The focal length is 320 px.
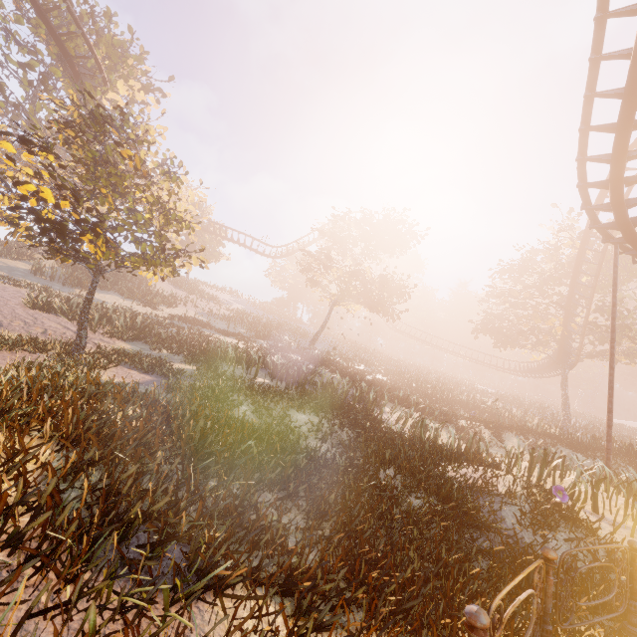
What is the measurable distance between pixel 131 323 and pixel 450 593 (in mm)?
17724

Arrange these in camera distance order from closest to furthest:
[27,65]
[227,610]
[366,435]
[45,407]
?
1. [227,610]
2. [45,407]
3. [366,435]
4. [27,65]

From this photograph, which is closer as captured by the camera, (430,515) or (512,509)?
(430,515)

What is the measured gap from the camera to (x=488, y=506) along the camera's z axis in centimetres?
678

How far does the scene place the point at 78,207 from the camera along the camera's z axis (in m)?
7.31

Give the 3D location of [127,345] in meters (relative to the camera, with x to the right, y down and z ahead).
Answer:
(-7.81, 1.12, 13.05)

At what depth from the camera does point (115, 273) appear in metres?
35.4

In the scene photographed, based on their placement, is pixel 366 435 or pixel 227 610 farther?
pixel 366 435

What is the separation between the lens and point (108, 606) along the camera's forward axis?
201cm

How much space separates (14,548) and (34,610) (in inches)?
14.8

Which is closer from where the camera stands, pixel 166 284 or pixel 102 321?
pixel 102 321

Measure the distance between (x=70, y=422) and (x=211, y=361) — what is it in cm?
980

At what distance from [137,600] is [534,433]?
2347cm

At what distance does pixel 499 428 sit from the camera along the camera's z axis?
19453 mm

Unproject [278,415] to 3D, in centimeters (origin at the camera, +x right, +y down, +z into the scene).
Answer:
(-112, 270, 886)

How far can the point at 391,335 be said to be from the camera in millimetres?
67000

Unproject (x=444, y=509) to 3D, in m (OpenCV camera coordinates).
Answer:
(2.41, 3.64, 6.09)

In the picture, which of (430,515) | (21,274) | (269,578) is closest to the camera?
(269,578)

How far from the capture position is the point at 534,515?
6555 millimetres

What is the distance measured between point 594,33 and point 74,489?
14.4m

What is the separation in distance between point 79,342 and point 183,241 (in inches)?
1424

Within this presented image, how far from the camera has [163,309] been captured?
1160 inches

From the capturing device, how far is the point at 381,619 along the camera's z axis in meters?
3.00
